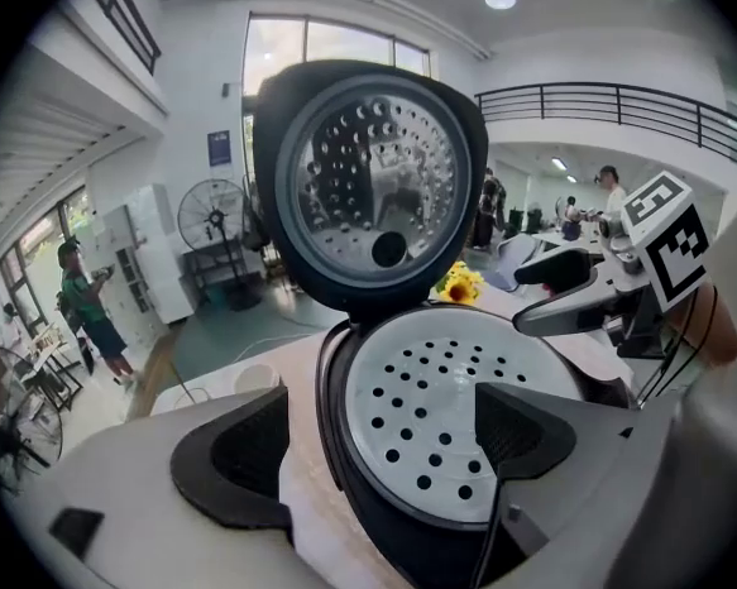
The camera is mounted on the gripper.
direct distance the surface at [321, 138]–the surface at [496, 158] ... 6299 mm.
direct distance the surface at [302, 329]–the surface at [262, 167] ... 1763 mm.
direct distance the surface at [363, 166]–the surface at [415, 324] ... 182 mm.
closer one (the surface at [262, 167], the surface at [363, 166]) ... The surface at [262, 167].
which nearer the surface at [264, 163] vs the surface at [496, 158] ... The surface at [264, 163].
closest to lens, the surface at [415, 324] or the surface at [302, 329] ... The surface at [415, 324].
